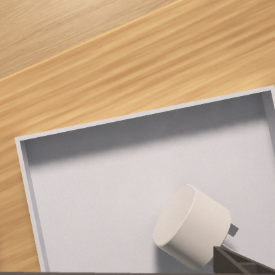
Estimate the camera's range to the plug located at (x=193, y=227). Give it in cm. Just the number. 20.0
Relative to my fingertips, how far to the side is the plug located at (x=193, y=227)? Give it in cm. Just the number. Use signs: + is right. 5.0
